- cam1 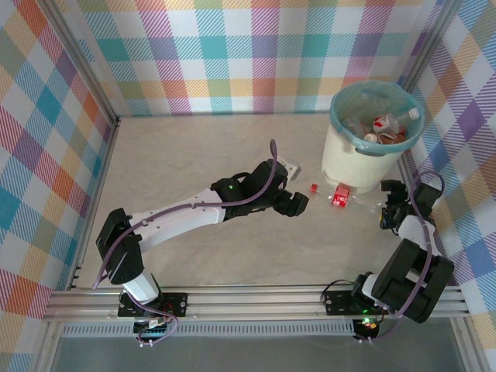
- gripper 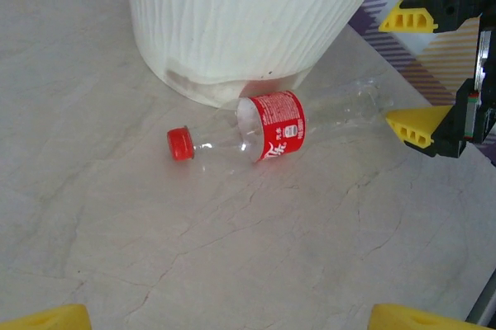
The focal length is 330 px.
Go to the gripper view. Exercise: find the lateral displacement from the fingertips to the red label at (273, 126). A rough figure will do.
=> Right: 44 mm.
